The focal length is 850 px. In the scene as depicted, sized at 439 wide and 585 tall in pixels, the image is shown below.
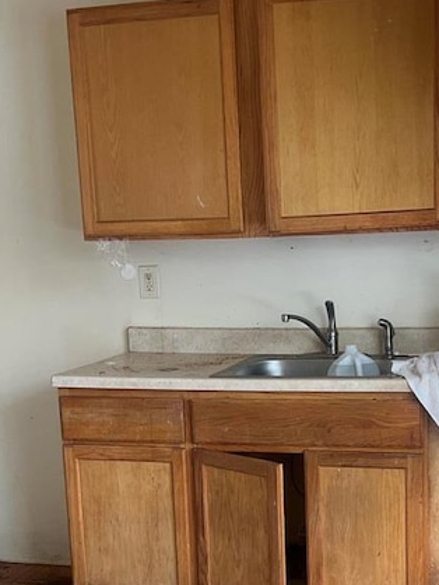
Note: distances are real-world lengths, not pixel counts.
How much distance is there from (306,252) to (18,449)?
4.71 feet

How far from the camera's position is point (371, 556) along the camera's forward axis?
243 centimetres

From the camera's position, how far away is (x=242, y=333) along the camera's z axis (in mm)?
3089

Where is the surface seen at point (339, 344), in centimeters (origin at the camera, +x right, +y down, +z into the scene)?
(42, 18, 296)

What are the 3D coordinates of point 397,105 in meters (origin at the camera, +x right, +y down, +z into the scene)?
(0.53, -0.55, 2.56)

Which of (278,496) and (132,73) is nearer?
(278,496)

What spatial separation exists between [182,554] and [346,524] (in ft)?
1.84

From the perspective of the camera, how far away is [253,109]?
2.79 m

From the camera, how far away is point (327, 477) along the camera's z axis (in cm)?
247

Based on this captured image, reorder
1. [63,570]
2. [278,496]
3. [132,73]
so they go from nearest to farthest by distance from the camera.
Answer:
[278,496] → [132,73] → [63,570]

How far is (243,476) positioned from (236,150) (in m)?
1.02

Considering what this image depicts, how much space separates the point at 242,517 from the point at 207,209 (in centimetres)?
99

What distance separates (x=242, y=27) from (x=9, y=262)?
1.32 m

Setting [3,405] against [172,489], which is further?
[3,405]

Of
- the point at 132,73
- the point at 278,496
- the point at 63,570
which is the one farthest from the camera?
the point at 63,570

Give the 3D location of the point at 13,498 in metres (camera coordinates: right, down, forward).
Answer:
(-0.85, 0.85, 3.49)

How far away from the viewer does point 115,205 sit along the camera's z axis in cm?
291

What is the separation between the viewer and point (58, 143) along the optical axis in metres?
3.33

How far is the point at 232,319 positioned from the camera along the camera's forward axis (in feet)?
10.2

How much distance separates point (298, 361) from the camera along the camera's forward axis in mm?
2960

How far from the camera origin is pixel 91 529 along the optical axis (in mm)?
2794

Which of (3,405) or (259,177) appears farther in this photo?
(3,405)

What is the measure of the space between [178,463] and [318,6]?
1.44 meters
